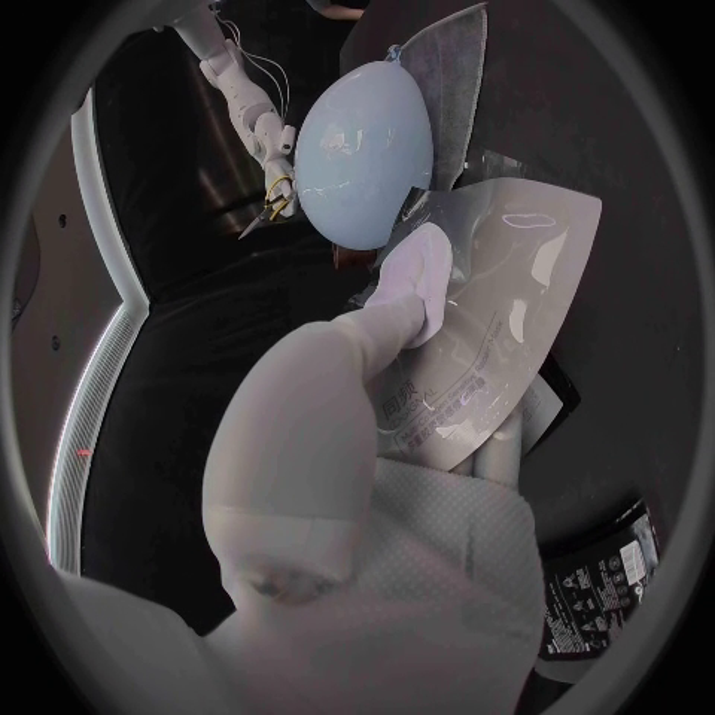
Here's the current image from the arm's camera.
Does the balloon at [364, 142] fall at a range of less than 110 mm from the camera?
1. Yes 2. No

2. No

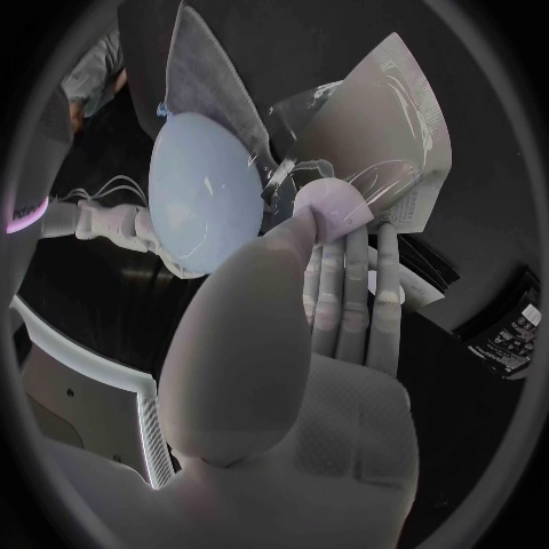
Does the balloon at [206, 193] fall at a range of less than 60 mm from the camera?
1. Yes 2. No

2. No

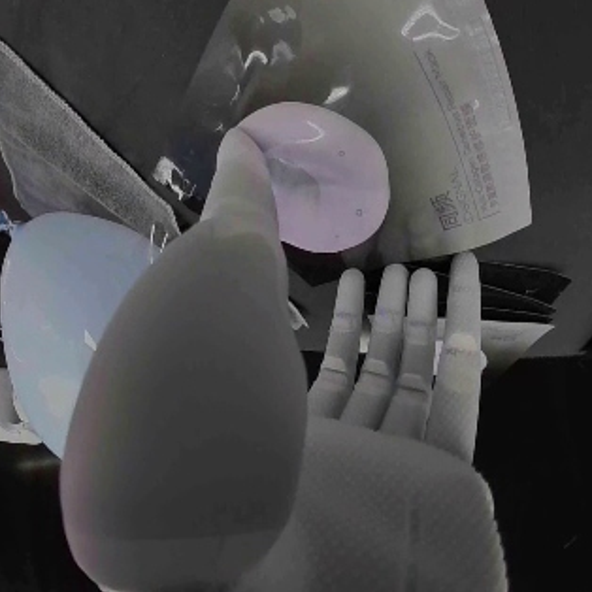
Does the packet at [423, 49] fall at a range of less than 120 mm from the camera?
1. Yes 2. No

1. Yes

